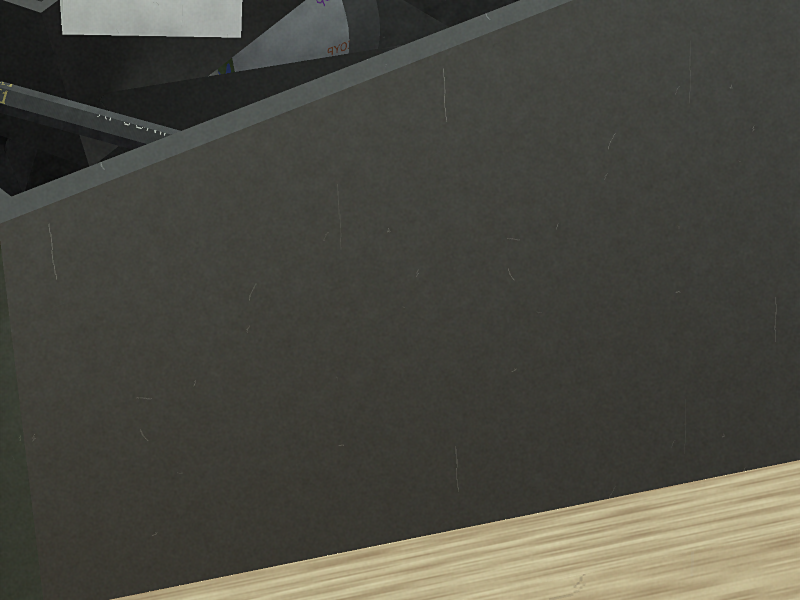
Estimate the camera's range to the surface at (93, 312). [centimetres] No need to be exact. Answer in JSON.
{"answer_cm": 84}
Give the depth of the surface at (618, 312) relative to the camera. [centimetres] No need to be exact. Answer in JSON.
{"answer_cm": 96}
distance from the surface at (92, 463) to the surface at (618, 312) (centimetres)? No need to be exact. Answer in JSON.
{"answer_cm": 18}
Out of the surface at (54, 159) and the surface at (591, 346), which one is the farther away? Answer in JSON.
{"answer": "surface at (54, 159)"}
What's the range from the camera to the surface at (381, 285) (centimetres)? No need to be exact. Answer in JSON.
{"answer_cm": 90}
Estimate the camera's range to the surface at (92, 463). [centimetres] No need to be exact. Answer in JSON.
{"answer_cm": 86}
